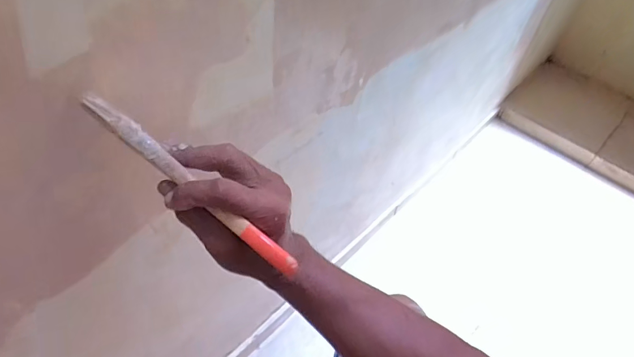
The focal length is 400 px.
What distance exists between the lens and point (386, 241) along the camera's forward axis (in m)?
2.21

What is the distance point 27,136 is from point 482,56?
43.38 inches

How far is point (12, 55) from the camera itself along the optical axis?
28.7 centimetres

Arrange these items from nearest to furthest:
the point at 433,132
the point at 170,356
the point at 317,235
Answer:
the point at 170,356 < the point at 317,235 < the point at 433,132

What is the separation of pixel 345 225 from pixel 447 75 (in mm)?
466

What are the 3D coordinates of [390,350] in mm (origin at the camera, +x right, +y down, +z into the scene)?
(66, 153, 359)

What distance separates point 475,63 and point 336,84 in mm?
639

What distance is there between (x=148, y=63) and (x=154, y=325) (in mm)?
439

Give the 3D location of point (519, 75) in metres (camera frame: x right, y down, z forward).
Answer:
(0.871, -0.442, 1.732)

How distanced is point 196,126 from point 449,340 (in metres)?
0.34

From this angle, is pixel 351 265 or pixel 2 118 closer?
pixel 2 118

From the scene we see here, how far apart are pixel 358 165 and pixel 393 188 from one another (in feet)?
1.09

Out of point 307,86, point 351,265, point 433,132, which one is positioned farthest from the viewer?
point 351,265

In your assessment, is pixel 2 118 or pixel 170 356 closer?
pixel 2 118

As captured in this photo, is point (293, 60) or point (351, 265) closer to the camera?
point (293, 60)

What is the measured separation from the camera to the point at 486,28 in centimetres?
104.0

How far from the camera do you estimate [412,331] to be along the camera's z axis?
0.37 metres

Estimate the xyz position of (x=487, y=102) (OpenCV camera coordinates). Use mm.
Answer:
(647, -286, 1525)

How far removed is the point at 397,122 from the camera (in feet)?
3.00

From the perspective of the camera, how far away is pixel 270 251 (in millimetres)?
292

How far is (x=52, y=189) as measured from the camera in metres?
0.37

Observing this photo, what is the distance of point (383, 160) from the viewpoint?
3.269ft

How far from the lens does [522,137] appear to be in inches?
66.32
